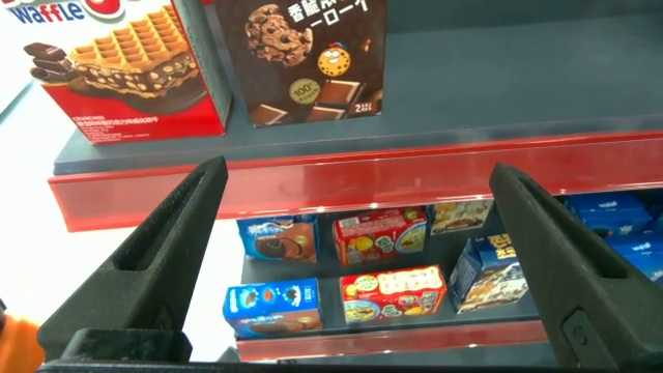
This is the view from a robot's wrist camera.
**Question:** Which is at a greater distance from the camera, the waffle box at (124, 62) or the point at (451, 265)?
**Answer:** point at (451, 265)

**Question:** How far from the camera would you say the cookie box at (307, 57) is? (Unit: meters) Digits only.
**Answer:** 0.193

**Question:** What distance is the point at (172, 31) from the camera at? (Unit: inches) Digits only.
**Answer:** 6.8

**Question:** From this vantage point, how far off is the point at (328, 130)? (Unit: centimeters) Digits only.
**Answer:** 22.0

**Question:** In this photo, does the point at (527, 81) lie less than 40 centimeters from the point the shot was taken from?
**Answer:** yep

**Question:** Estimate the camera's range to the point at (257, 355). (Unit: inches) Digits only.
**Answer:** 20.2

